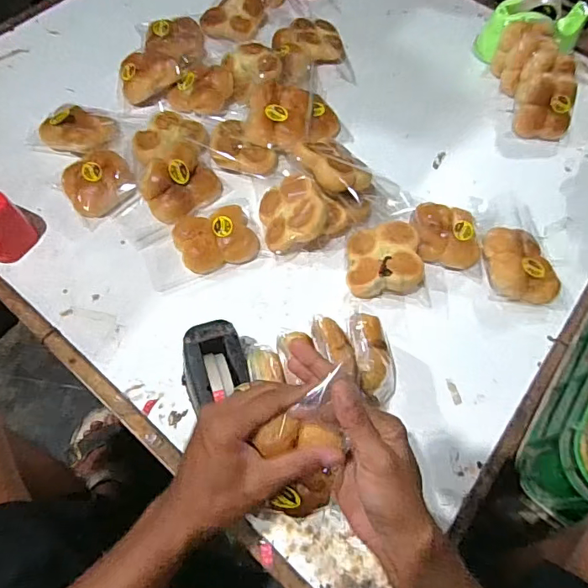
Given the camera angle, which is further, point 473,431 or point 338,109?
point 338,109

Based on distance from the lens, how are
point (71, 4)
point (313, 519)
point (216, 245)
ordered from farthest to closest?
point (71, 4), point (216, 245), point (313, 519)

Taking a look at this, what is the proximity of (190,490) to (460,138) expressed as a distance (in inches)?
31.35

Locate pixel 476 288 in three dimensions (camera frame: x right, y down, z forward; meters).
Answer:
(0.279, -0.011, 0.759)

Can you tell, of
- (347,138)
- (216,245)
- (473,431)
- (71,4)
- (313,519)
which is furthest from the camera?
(71,4)

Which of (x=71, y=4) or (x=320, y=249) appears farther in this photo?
(x=71, y=4)

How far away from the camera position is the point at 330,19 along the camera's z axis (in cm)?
101.9

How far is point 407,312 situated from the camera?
0.735m

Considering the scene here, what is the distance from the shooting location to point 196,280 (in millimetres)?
726

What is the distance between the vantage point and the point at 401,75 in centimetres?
99.4

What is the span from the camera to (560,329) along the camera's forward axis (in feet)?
2.440

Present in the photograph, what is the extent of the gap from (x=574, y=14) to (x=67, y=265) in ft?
3.588

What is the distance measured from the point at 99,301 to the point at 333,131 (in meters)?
0.512

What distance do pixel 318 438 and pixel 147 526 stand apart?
0.146 metres

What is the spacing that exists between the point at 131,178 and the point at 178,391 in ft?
1.219

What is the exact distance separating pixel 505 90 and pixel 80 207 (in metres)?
0.850

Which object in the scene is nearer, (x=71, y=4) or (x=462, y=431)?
(x=462, y=431)

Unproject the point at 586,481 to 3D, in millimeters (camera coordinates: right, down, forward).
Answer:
(313, 200, 549)

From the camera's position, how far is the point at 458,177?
2.838 ft

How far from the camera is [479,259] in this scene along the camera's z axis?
76.8cm

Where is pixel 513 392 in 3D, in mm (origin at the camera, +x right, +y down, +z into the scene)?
(299, 133, 687)

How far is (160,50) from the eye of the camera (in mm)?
821

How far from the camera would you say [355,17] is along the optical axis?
1.051 meters
